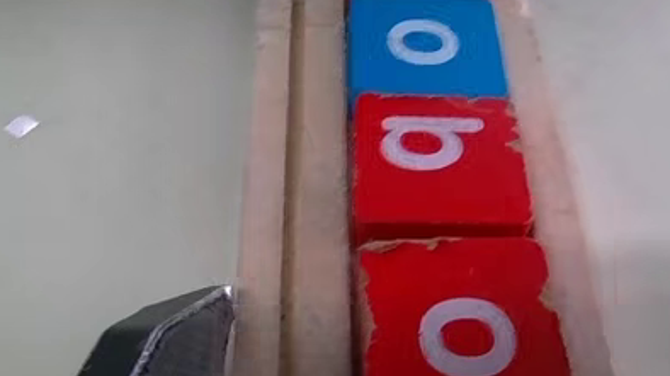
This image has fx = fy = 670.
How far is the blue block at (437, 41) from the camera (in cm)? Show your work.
Physical size: about 3.1 cm
Opposite edges: (348, 50), (497, 36)
Size in the image = sqrt((497 - 348)^2 + (50 - 36)^2) = 150 px
Depth = focal length * physical size / size in the image = 670 * 3.1 / 150 = 13.8 cm
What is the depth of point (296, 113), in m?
0.131
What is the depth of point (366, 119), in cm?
12.0
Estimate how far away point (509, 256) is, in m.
0.107
